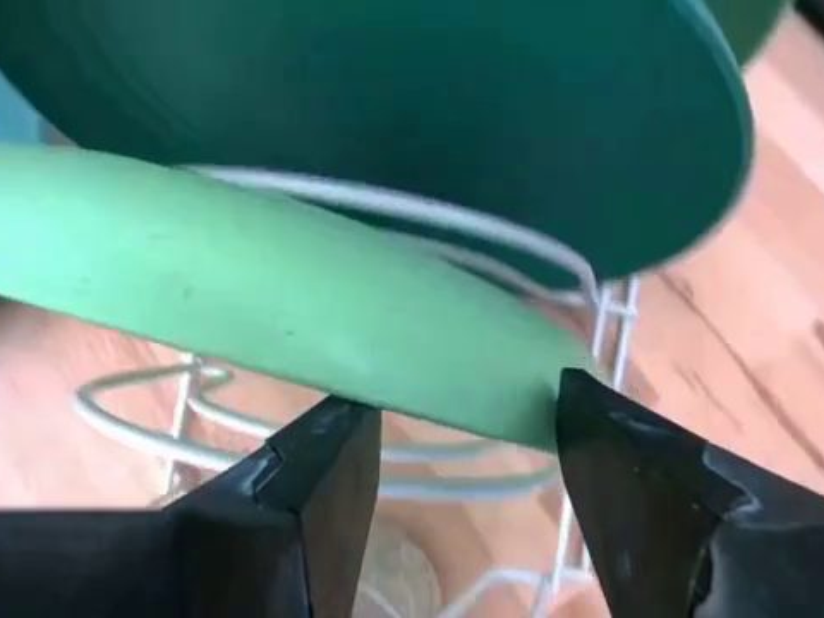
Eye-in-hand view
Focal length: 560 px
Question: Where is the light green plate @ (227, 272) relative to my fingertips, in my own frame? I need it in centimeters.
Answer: left 3.9, up 3.2, back 1.6

